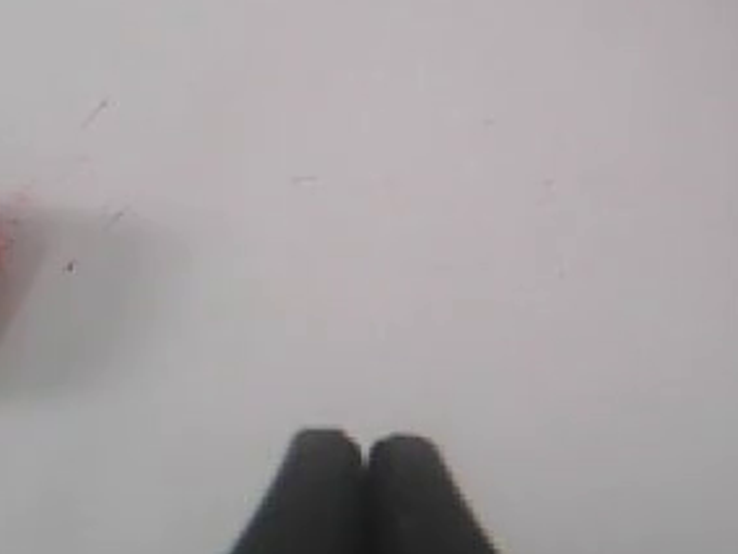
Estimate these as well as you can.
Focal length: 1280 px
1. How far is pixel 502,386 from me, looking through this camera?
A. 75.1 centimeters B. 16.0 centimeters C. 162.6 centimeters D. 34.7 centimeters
D
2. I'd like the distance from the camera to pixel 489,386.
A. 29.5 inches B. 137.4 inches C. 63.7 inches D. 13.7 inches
D
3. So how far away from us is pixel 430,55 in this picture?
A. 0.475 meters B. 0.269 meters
A
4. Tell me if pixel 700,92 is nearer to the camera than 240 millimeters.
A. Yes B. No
B
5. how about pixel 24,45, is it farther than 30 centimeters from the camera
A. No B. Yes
B
